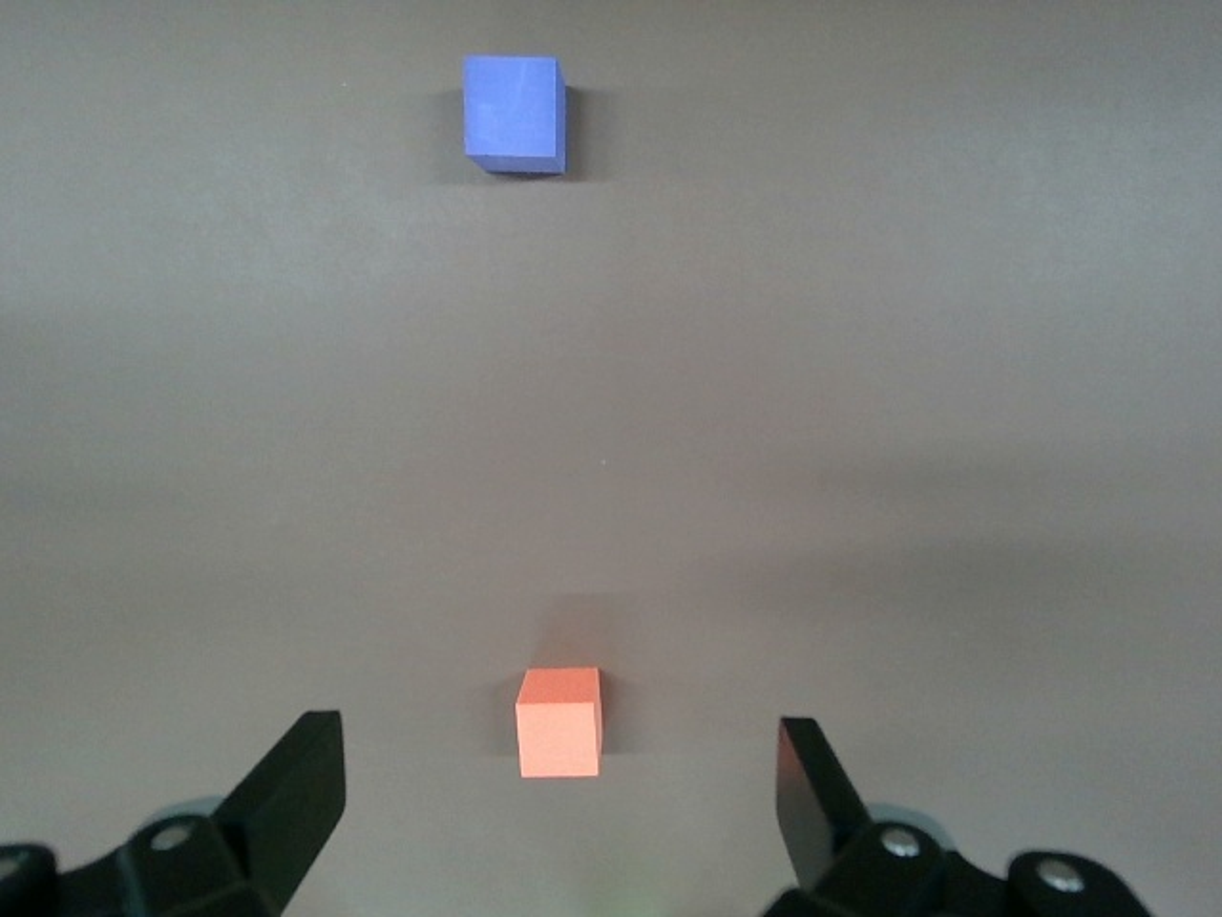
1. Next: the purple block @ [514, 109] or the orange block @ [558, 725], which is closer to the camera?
The purple block is closest.
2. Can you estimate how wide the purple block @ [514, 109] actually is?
I'd put it at 6.4 cm.
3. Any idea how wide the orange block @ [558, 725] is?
6.6 cm, roughly.
